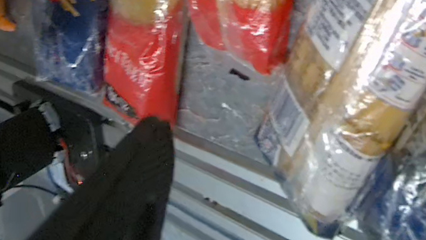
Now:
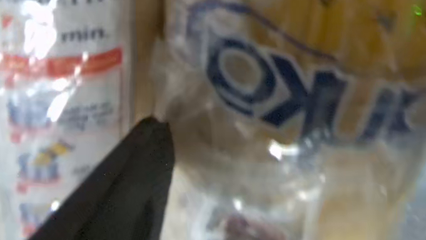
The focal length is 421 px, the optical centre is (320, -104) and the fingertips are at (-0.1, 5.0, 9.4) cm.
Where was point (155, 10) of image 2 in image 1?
out of view
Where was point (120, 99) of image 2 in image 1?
out of view
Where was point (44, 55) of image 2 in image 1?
out of view
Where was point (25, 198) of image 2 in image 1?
[395, 49]
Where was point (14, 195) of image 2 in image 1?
[391, 44]
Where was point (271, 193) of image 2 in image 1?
out of view
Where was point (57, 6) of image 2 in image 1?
out of view
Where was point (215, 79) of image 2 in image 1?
out of view
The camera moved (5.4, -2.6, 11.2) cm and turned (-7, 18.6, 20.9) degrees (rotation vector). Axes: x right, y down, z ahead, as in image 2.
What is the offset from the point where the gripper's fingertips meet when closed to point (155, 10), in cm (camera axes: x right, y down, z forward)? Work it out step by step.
In image 1: out of view, so can't triangulate
Depth ≈ 8.4 cm
Right of the camera ≈ -3.3 cm
Down from the camera ≈ 2.1 cm
From the fingertips = (right, down, depth) - fingertips = (-3.3, 2.1, 8.4) - (-0.1, 5.0, 9.4) = (-3.2, -2.9, -1.0) cm
Between the fingers? no
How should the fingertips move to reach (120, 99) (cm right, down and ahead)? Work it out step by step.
In image 1: out of view, so can't triangulate
Depth ≈ 8.7 cm
Right of the camera ≈ -4.1 cm
Down from the camera ≈ 3.9 cm
From the fingertips = (right, down, depth) - fingertips = (-4.1, 3.9, 8.7) - (-0.1, 5.0, 9.4) = (-4.0, -1.1, -0.7) cm
Between the fingers? maybe
